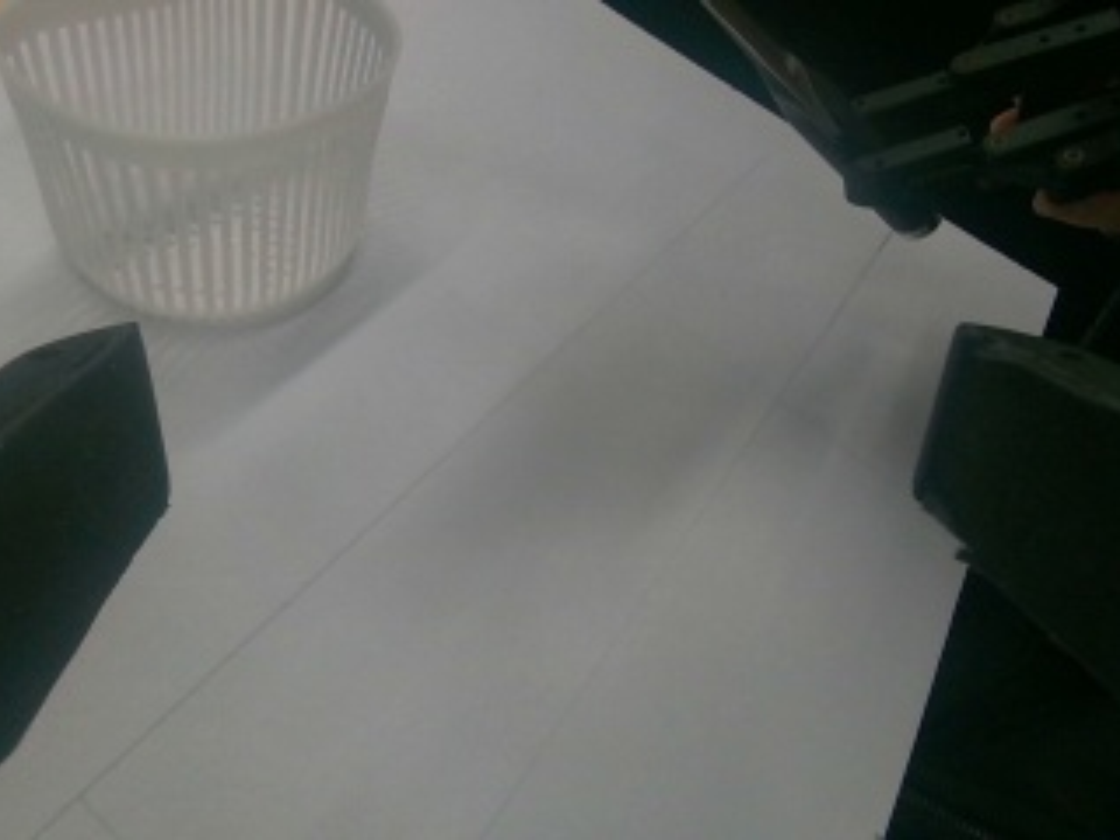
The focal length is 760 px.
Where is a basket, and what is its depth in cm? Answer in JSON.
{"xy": [197, 159], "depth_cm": 22.8}
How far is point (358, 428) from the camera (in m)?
0.294
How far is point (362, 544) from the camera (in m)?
0.266
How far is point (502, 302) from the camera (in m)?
0.353
